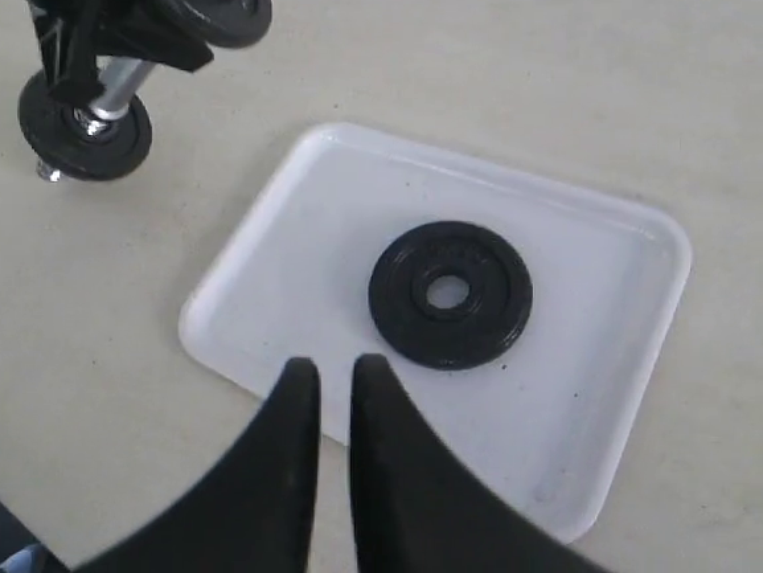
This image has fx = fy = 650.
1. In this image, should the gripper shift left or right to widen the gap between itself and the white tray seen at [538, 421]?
left
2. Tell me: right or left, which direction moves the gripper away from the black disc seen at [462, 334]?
left
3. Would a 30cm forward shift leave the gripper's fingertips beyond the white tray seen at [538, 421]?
Yes
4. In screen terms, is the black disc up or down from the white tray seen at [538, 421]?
up
